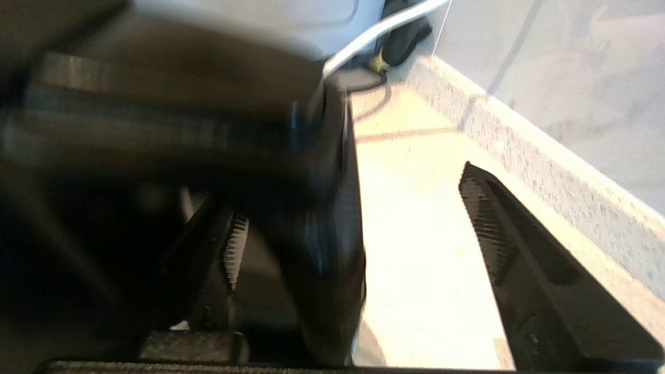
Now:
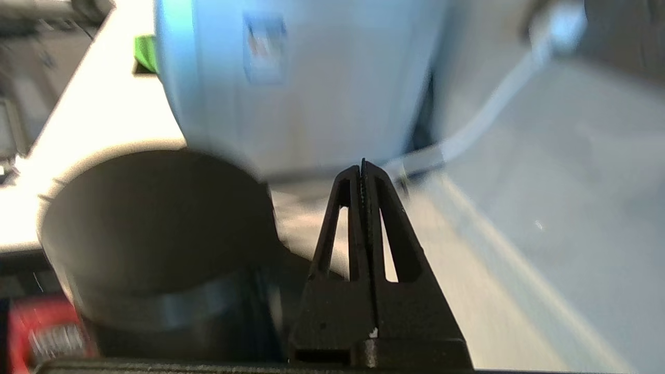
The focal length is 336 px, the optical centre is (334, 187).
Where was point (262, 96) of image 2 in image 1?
out of view
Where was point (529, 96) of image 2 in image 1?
out of view
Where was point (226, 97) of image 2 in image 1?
out of view
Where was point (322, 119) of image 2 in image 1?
out of view
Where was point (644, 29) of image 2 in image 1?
out of view
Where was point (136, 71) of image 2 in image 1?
out of view
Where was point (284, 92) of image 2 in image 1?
out of view
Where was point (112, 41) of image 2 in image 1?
out of view
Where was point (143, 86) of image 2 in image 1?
out of view
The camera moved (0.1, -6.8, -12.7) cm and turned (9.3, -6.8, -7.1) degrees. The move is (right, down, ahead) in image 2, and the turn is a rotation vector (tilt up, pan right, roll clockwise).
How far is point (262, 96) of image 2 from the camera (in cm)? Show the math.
Same point in image 1: out of view, so can't triangulate
Depth by eye ~ 40.5 cm
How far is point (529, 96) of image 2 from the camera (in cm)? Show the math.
Same point in image 1: out of view, so can't triangulate
Depth by eye ~ 36.9 cm
